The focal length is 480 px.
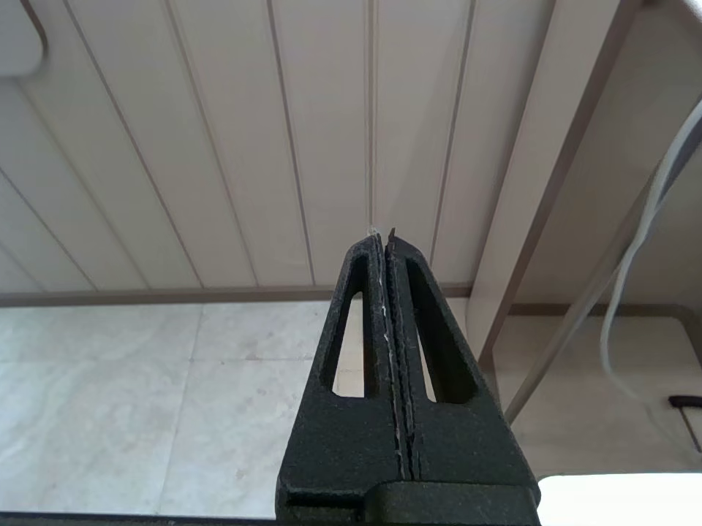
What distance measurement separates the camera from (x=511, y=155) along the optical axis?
0.71 m

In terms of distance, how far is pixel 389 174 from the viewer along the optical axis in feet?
2.45

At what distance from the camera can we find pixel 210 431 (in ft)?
2.70

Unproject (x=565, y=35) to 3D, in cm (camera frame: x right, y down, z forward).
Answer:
(22.3, -23.7, 49.8)

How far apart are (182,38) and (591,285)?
544 millimetres

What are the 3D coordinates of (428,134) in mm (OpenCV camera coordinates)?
(111, -185, 687)

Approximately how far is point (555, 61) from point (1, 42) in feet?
2.12

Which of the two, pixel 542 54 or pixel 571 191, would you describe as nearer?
pixel 542 54

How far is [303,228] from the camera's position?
2.750 feet

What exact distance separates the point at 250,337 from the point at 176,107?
464 millimetres

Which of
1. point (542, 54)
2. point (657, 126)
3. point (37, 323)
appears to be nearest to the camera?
point (542, 54)

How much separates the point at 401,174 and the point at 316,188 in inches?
5.39

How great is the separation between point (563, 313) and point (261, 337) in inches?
23.97

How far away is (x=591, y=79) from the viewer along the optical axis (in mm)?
429

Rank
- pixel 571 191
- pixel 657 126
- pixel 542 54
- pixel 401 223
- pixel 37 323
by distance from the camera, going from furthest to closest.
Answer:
1. pixel 37 323
2. pixel 401 223
3. pixel 571 191
4. pixel 657 126
5. pixel 542 54

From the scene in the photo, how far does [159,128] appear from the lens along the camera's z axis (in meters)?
0.67

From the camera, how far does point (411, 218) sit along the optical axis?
822mm

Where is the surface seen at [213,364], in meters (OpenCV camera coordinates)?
(-0.264, 0.195, 0.902)

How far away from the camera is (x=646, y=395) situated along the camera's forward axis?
33.41 inches

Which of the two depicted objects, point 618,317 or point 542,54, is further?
point 618,317

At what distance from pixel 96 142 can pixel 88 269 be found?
1.066 ft

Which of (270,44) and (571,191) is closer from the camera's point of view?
(270,44)

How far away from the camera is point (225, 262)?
0.90 meters
